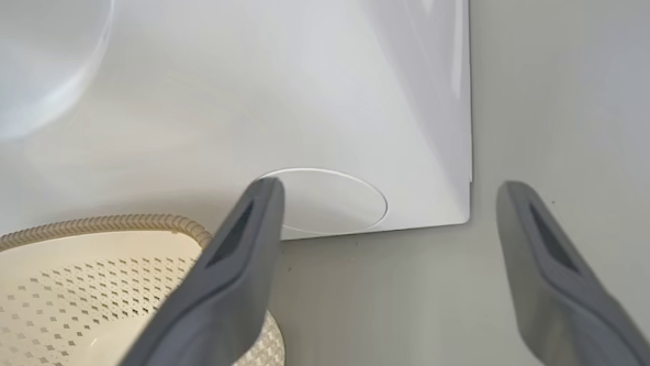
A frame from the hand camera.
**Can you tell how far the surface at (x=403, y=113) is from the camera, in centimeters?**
30.0

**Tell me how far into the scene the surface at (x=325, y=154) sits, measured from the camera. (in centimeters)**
34.8

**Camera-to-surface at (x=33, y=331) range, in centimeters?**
51.3

